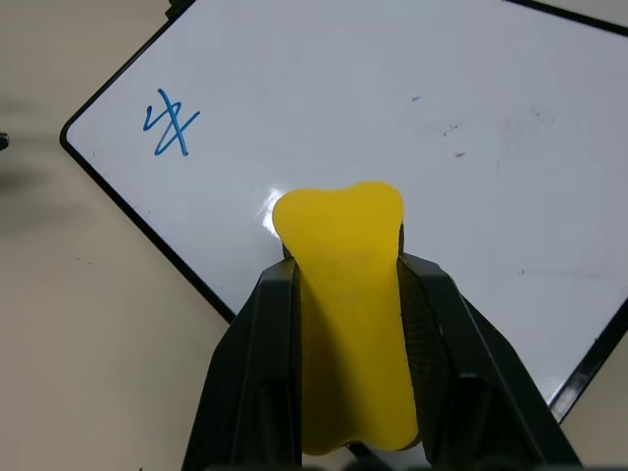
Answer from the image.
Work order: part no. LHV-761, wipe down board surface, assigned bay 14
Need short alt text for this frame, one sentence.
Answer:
A robot gripper holds a yellow object in front of a whiteboard with a blue pen mark.
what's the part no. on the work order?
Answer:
LHV-761
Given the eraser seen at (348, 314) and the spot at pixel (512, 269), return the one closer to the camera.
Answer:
The eraser seen at (348, 314), it seems.
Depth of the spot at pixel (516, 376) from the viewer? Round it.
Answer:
Roughly 6 cm from the viewpoint.
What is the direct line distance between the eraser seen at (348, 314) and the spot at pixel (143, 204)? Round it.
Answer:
It's about 15 cm.
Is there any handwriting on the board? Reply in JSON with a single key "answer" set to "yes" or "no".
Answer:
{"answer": "yes"}
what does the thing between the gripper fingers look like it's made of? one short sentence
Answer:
It looks like foam or smooth plastic, but the exact material isn't certain from the photo.
